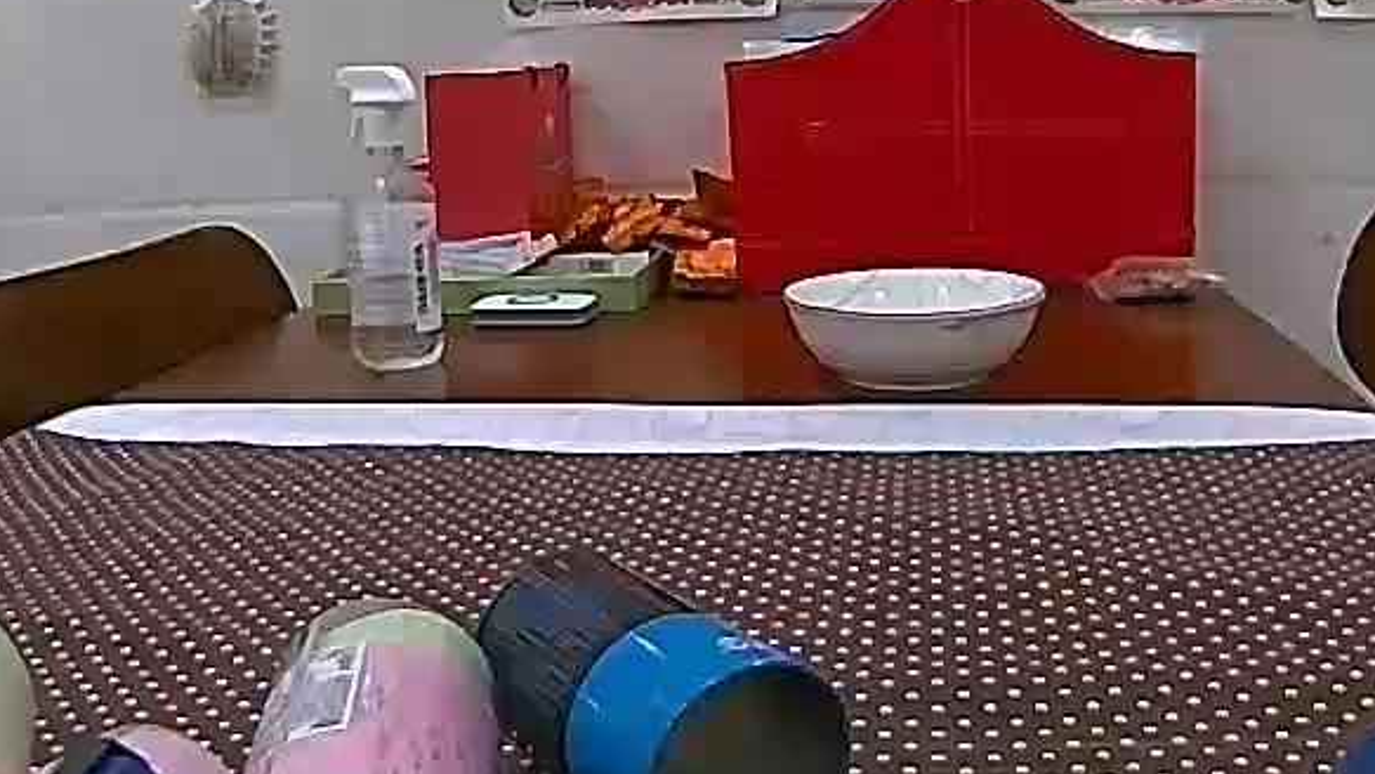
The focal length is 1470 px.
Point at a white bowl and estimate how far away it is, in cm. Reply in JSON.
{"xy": [916, 326], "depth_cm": 88.9}
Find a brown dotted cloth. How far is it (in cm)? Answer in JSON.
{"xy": [1218, 763], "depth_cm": 42.5}
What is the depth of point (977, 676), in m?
0.498
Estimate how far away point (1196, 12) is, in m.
1.402
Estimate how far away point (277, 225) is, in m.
1.549
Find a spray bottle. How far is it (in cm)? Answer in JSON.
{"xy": [392, 232], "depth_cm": 103.1}
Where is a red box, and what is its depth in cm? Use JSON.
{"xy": [958, 149], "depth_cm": 124.9}
